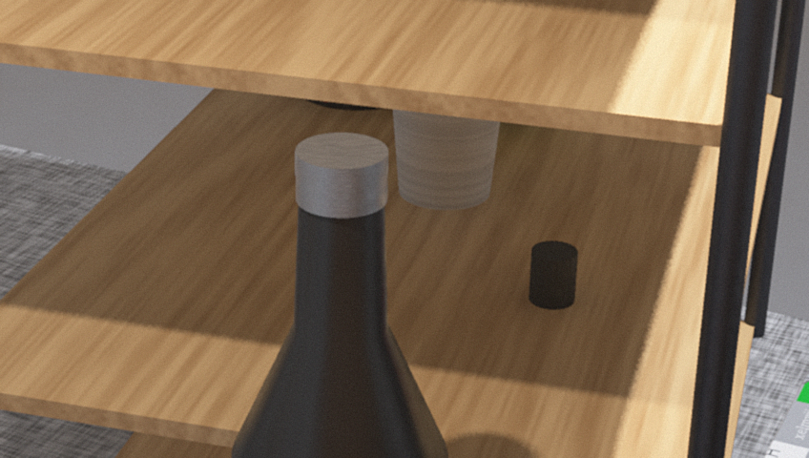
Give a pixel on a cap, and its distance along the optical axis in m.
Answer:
(552, 275), 0.779 m

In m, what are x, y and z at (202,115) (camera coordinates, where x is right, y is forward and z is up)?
(-0.111, 0.982, 0.062)

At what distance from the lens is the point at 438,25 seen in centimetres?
67.3

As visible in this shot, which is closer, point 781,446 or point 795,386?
point 781,446

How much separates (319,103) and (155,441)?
0.206 metres

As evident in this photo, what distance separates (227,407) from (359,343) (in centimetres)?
13.3

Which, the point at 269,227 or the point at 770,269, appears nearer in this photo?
the point at 269,227

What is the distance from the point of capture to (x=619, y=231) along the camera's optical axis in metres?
0.860

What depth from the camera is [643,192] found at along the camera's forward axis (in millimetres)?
902

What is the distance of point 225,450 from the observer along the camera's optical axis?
951 mm

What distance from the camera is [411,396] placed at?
60.6cm

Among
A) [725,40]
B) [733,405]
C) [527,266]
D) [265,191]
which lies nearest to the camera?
[725,40]

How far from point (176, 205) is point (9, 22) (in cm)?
22.3

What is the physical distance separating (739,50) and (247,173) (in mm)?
392

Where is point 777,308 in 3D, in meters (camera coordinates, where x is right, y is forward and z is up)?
(0.534, 2.560, -0.114)

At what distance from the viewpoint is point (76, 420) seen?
2.326 ft

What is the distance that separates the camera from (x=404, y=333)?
30.08 inches

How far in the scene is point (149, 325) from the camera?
2.511 feet
